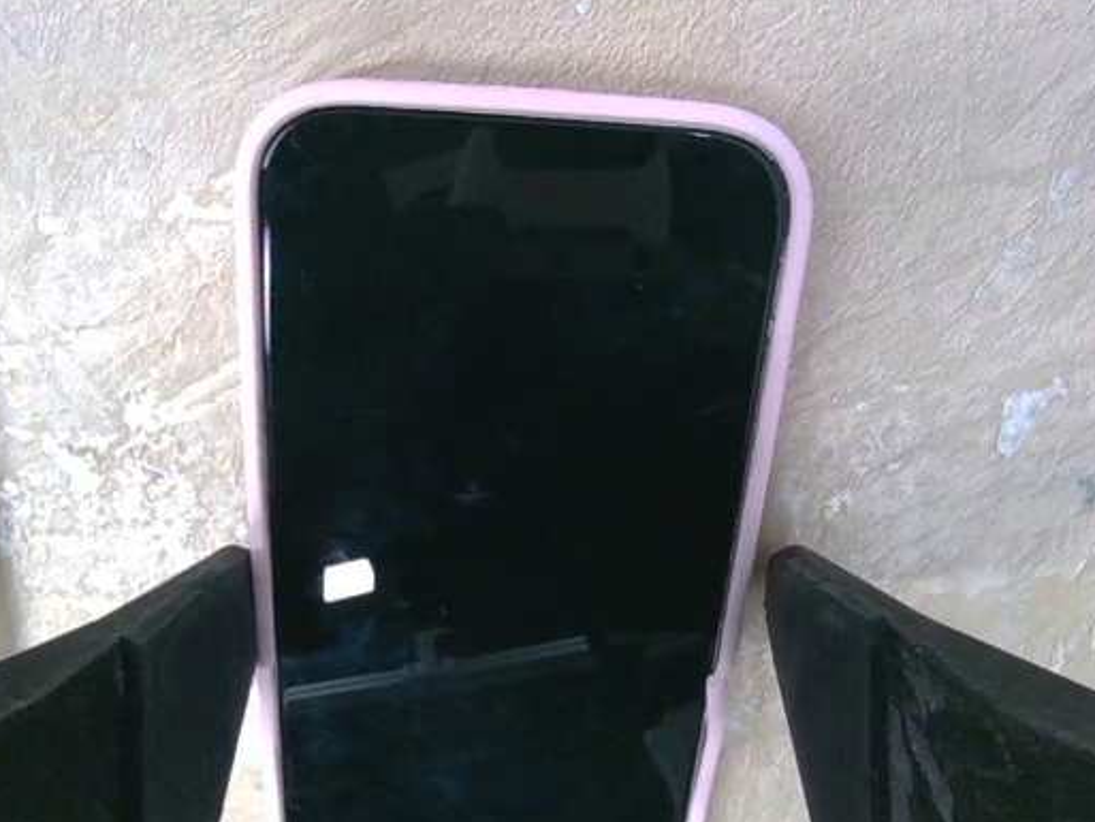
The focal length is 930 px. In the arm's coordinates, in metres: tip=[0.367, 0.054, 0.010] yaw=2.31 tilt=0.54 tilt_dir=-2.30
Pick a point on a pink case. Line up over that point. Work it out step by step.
Pink case: at (519, 500)
Where the gripper would land: (513, 566)
Gap right in the image ≈ 0.001 m
Gap up in the image ≈ 0.014 m
Image right, in the arm's axes = (cos(yaw), sin(yaw)) = (cos(2.31), sin(2.31)) = (-0.674, 0.739)
Image up, in the arm's axes = (-sin(yaw), cos(yaw)) = (-0.739, -0.674)
Move = gap right × image right + gap up × image up = 0.001 × (-0.674, 0.739) + 0.014 × (-0.739, -0.674) = (-0.011, -0.009) m
New position = tip + move = (0.367, 0.054) + (-0.011, -0.009) = (0.356, 0.045) m
Distance to move = √((-0.011)² + (-0.009)²) = 0.014 m
Already lined up (within 0.02 m)? 0.014 < 0.02, so yes
